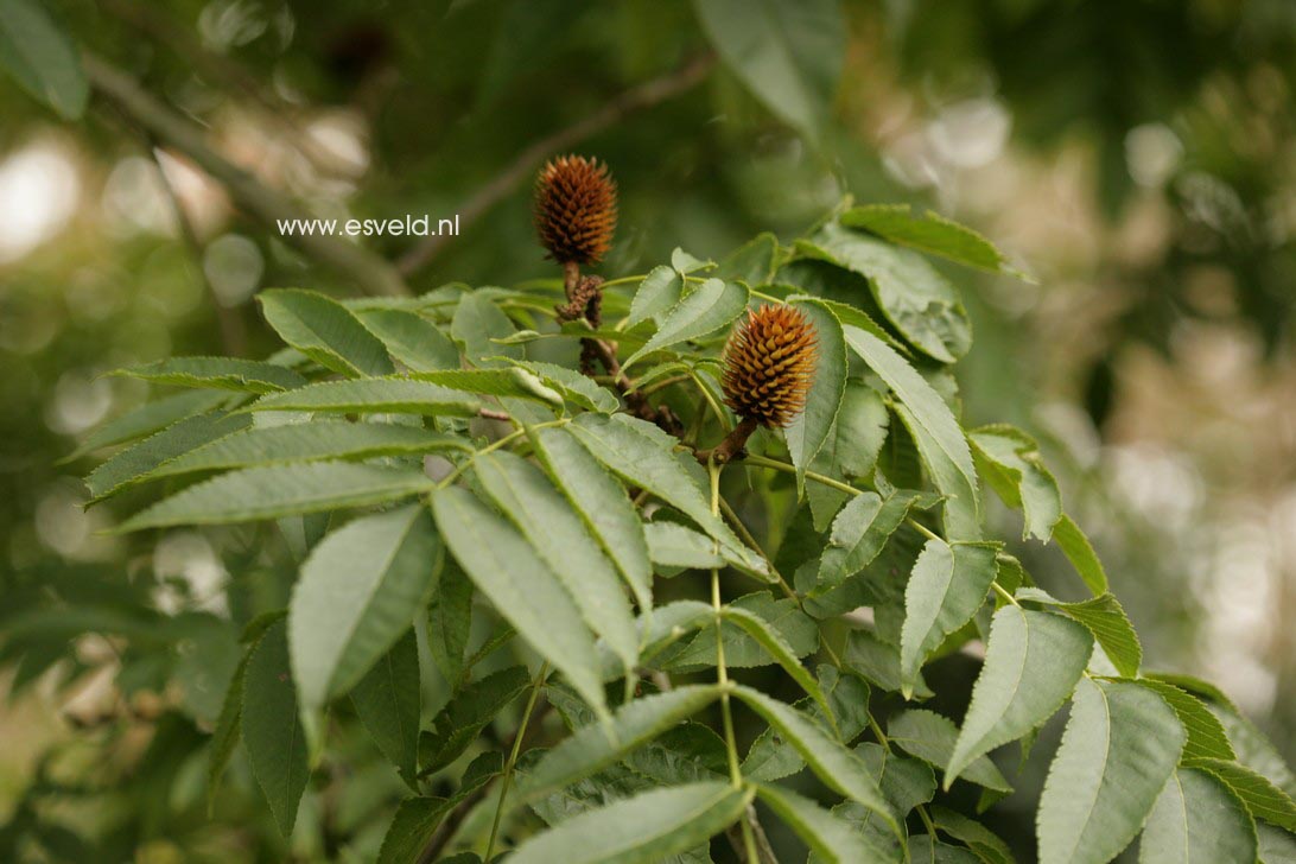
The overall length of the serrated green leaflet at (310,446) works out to seventy-six millimetres.
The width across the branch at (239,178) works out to twelve millimetres.
